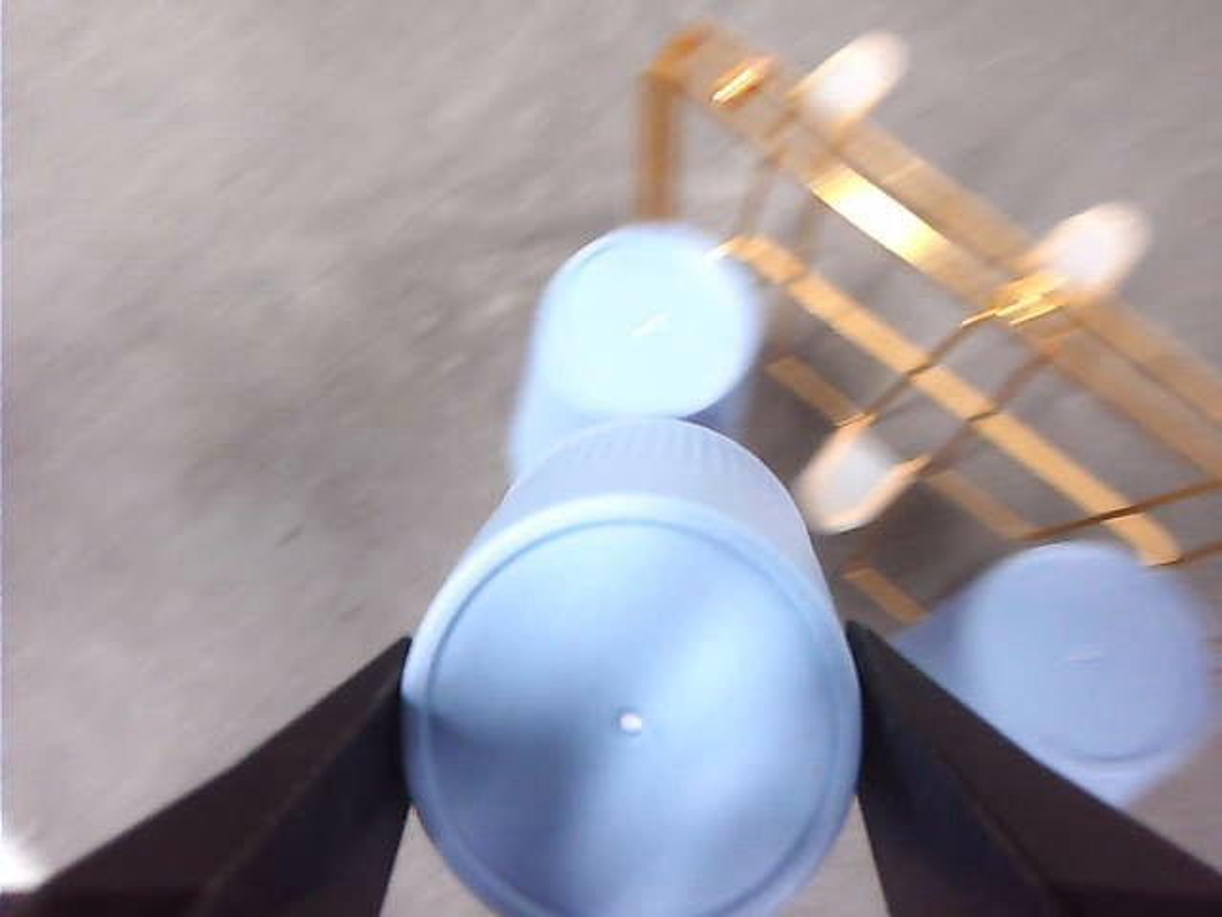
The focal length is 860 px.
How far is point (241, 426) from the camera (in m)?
0.38
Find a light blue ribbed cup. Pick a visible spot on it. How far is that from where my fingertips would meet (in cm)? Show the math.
Where the fingertips would meet: pixel (633, 662), depth ~ 12.3 cm
Light blue ribbed cup: pixel (634, 711), depth ~ 10.6 cm
Ahead = object depth - fingertip depth = 10.6 - 12.3 = -1.7 cm
Right of the fingertips ~ 0.0 cm
Down from the fingertips ~ 0.2 cm
Distance = sqrt(ahead**2 + right**2 + down**2) = sqrt((-1.7)**2 + 0.0**2 + 0.2**2) = 1.7 cm
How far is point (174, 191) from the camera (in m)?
0.42
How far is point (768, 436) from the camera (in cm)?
37.3
